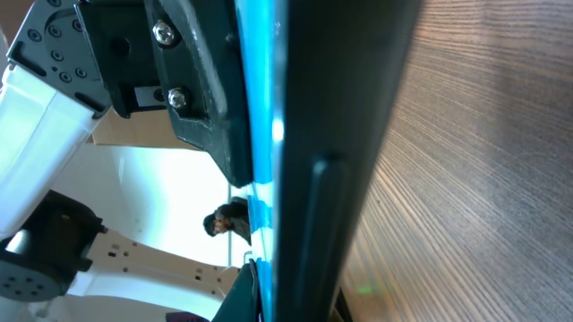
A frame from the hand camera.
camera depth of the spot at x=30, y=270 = 26.9 centimeters.
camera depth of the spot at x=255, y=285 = 7.1 centimeters.
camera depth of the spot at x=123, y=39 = 11.5 centimeters.
